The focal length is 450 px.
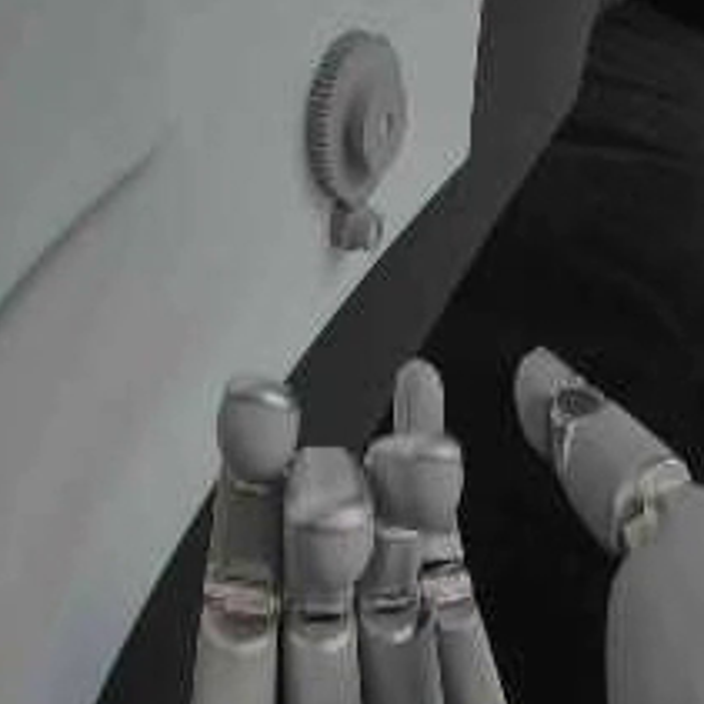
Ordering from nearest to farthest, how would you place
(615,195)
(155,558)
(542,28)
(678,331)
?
(155,558), (542,28), (678,331), (615,195)

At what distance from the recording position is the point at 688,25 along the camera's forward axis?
162.5 cm

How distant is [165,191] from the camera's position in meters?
0.14

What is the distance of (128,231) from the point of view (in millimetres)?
132

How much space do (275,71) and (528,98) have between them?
0.38 metres

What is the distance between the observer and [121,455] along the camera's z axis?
0.15 meters

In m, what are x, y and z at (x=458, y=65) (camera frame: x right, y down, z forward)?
(0.058, -0.152, 0.273)

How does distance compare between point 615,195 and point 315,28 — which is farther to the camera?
point 615,195

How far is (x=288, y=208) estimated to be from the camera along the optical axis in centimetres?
19.0

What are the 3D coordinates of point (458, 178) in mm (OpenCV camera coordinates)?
(80, -115, 354)

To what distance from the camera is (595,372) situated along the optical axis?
0.79m

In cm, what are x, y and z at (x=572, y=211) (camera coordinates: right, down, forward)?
(52.5, -30.3, 102.1)

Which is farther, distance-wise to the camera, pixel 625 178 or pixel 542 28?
pixel 625 178

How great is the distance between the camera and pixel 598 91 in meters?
1.32

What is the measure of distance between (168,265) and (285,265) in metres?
0.06

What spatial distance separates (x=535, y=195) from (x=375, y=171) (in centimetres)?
100.6

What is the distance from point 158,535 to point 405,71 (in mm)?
205

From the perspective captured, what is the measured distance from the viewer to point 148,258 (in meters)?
0.14

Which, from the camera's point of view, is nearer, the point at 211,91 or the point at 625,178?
the point at 211,91

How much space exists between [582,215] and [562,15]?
2.229 ft

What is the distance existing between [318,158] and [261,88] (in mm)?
38

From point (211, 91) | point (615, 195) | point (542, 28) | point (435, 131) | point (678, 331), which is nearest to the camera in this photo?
point (211, 91)

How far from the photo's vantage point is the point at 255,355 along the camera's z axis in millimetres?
199
